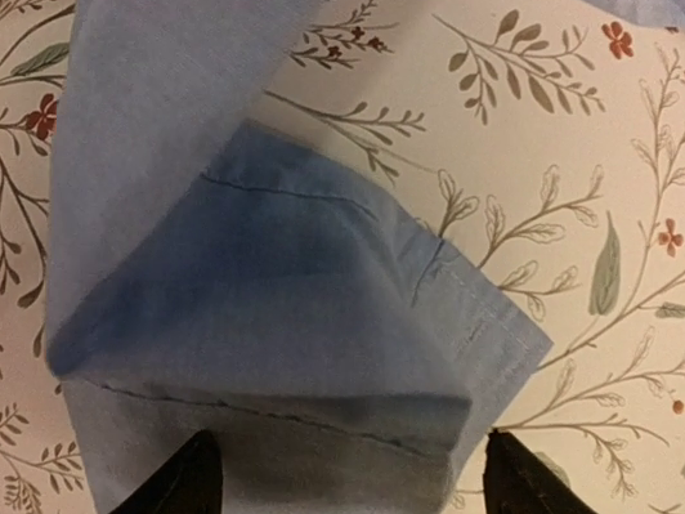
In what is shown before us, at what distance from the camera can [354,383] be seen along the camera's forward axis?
0.119 meters

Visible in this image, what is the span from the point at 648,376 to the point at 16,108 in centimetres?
24.3

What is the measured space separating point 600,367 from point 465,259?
0.064 meters

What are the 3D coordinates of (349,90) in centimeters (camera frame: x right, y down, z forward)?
(0.2, -4.9, 12.4)

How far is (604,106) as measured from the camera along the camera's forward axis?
13.1cm

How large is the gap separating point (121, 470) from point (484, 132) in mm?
157

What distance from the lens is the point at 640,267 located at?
5.19 inches

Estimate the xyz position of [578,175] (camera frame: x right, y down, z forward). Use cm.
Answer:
(7.9, -2.6, 13.0)

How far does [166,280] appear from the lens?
116 mm

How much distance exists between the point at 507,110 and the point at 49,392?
17.3cm

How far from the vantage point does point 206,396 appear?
117 millimetres

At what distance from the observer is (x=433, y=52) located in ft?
0.414

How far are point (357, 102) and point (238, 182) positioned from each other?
0.137 feet

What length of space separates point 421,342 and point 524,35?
4.27 inches

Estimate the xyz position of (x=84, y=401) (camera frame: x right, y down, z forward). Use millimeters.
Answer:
(-80, 46, 116)

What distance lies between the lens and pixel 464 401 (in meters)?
0.125

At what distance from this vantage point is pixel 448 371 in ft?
0.408

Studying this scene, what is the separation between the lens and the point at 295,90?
0.122 meters
